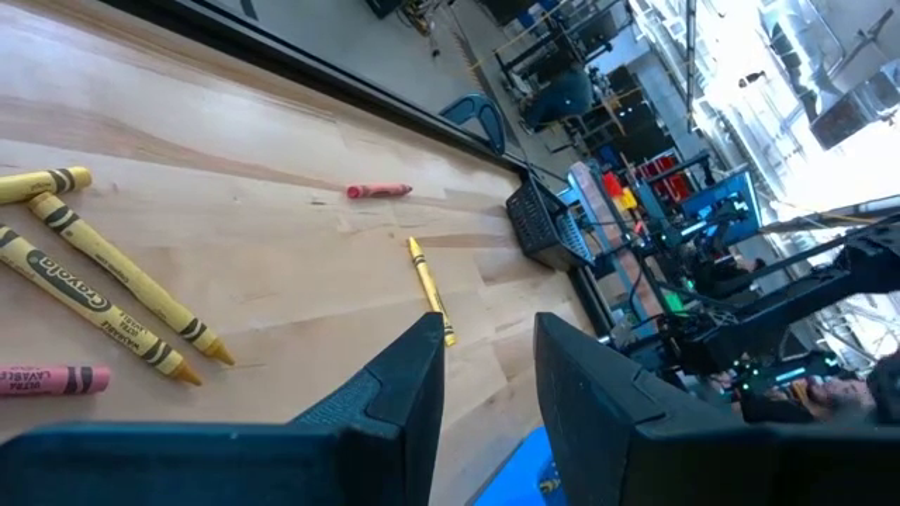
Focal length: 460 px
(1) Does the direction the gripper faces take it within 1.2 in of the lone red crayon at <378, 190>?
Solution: no
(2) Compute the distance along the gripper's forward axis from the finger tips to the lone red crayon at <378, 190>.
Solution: 26.7 cm
